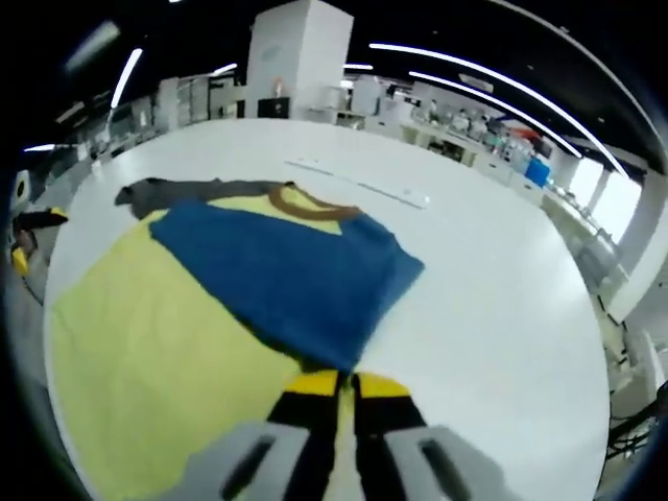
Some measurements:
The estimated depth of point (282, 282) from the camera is 6.8 inches.
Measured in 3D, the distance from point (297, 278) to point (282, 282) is 0.5 inches.
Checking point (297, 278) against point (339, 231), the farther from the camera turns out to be point (339, 231).
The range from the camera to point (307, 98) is 87.7 inches.
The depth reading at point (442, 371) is 5.5 inches.
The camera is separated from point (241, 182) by 12.6 inches.
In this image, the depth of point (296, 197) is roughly 11.1 inches.
